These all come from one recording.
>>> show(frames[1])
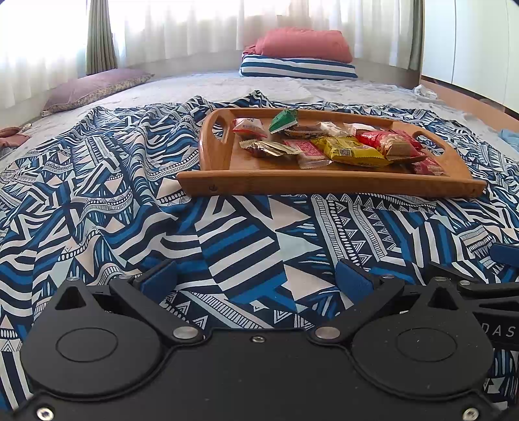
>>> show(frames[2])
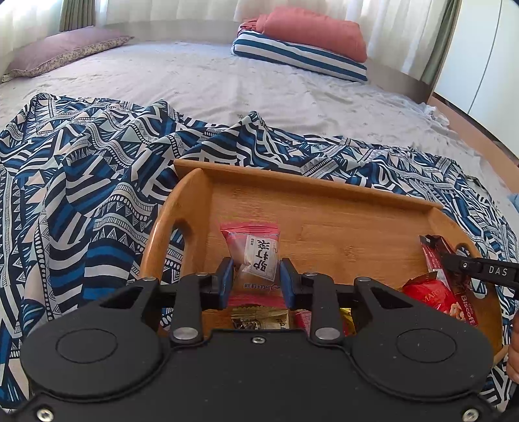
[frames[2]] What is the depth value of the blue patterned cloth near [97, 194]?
Approximately 20.5 centimetres.
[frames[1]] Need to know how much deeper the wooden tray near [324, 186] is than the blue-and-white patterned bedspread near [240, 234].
About 3.4 centimetres.
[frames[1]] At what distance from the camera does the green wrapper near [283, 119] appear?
31.2 centimetres or so.
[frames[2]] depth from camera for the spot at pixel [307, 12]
Estimated at 90.0 centimetres.
